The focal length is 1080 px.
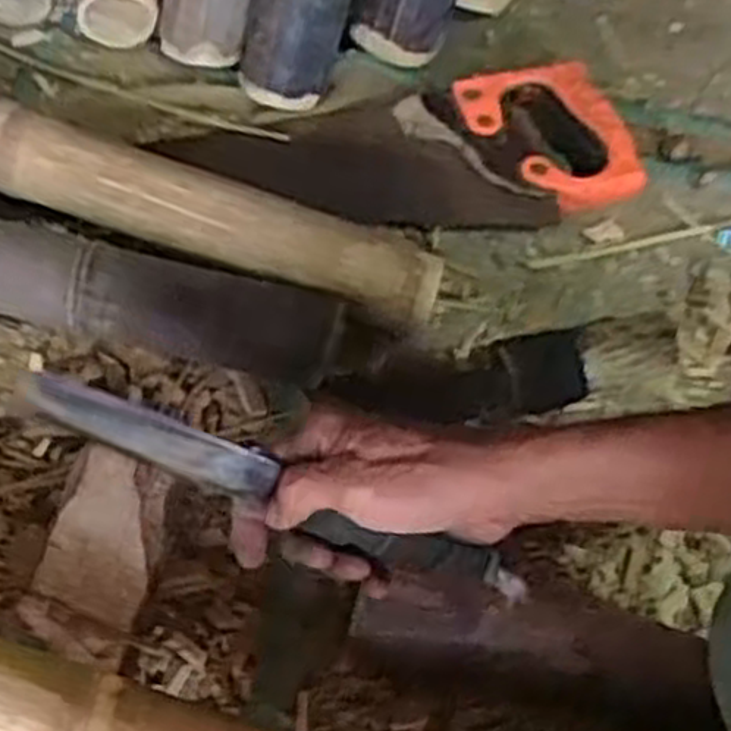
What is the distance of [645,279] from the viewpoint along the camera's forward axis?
80.1cm

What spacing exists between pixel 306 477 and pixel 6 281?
0.282 m

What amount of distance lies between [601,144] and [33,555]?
0.495 m

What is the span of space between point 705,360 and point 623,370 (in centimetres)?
8.0

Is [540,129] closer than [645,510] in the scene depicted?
No

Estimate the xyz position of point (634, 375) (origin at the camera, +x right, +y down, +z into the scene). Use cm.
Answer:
(16.7, 1.0, 72.4)

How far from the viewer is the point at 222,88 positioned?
0.800 meters

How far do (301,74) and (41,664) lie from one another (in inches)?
17.54

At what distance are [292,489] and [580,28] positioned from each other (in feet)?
1.721

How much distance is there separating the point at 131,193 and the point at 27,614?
0.276 meters

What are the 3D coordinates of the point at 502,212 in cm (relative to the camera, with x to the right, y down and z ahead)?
(9.0, -10.0, 78.9)

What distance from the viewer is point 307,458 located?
20.89 inches

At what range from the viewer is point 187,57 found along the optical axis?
2.602 ft

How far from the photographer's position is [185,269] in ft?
2.244

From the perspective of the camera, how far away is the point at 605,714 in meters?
0.638

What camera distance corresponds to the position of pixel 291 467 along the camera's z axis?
1.746 feet

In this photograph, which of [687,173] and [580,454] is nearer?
[580,454]

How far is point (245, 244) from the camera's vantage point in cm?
69.8

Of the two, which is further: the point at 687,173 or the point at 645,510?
the point at 687,173

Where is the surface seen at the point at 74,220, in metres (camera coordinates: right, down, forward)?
(-0.197, -0.096, 0.733)

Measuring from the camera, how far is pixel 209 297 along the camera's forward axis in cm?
68.2
